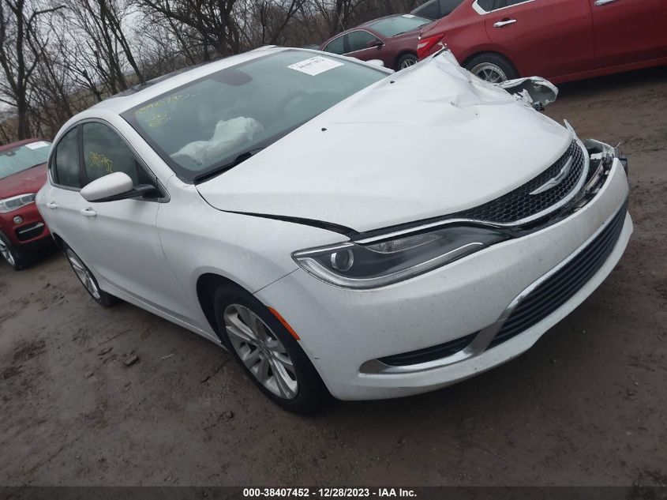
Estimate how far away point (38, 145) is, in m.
7.893
